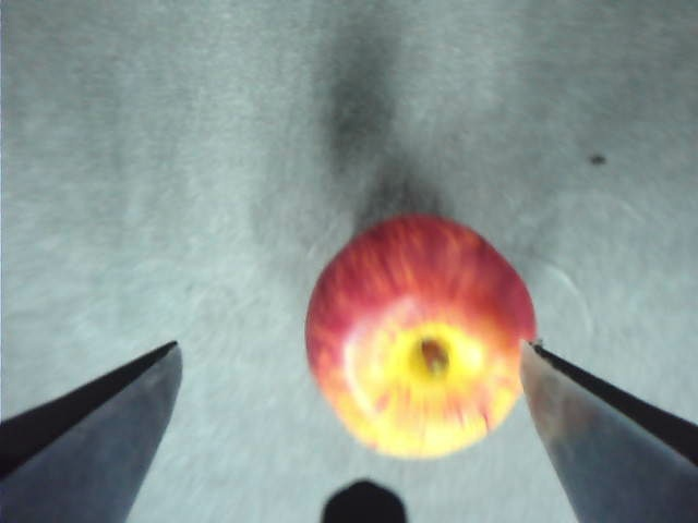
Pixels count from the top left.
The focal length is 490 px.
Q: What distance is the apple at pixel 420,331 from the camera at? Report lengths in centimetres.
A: 13.8 cm
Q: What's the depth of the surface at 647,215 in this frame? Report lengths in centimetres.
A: 19.4 cm
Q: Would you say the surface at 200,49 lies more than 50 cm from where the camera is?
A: no
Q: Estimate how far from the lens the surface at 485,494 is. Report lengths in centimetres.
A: 22.3 cm
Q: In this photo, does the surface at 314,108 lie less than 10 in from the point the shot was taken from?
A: yes
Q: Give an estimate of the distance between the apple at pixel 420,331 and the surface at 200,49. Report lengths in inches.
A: 5.9 in
